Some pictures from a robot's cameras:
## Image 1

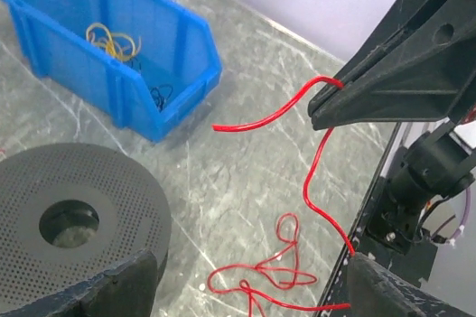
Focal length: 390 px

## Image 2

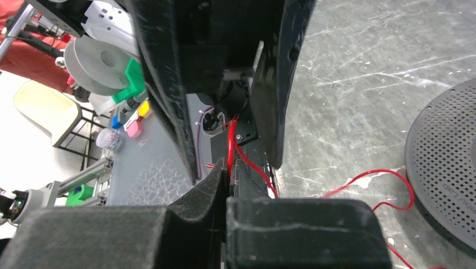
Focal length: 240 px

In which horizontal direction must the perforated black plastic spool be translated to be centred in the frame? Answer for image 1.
right
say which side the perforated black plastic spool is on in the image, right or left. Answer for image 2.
right
